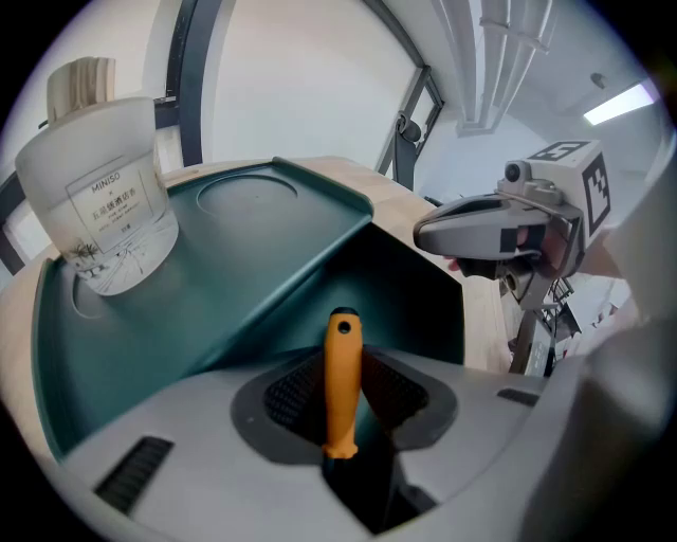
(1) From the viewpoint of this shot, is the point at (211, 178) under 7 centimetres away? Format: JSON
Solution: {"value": false}
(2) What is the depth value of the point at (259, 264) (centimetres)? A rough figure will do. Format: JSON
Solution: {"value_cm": 7}
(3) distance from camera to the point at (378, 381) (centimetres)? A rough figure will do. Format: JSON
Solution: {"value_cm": 8}
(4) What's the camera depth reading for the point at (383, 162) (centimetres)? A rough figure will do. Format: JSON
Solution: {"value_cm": 138}
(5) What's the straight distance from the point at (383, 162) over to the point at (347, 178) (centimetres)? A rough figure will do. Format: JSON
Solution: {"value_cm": 133}
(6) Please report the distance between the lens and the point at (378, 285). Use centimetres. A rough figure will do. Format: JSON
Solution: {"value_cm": 17}
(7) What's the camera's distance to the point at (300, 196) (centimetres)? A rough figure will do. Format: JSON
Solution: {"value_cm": 13}
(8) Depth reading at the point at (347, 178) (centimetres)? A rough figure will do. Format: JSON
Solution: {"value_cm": 42}
